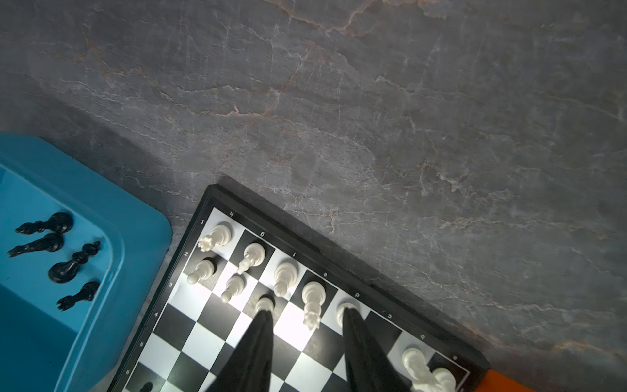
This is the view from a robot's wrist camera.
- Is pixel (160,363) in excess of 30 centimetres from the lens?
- No.
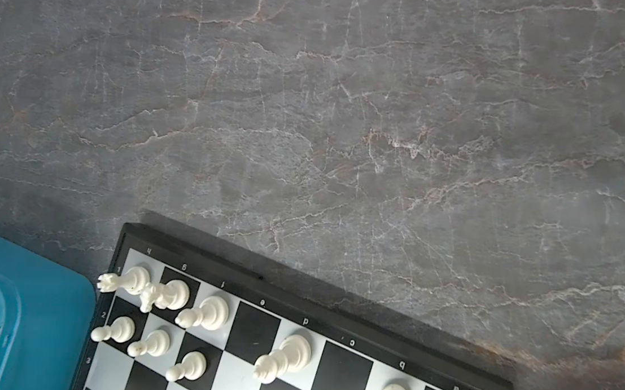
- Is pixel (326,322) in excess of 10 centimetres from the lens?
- Yes.
